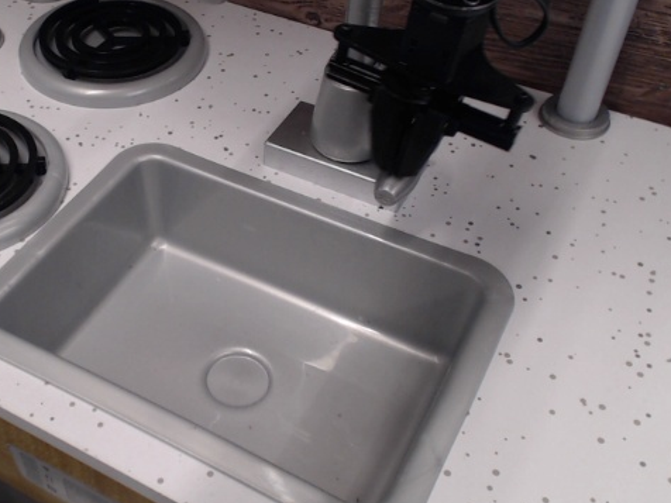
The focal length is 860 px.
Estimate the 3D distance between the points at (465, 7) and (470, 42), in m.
0.035
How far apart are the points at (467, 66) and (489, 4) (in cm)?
4.7
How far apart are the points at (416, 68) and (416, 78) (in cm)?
0.5
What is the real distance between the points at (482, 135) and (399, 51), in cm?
5.9
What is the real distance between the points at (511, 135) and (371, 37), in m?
0.084
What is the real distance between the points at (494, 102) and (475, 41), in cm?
3.4
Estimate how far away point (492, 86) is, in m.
0.408
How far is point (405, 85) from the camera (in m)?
0.434
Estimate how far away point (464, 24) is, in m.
0.382
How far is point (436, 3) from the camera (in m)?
0.372
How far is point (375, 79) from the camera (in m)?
0.436
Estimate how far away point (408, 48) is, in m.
0.406
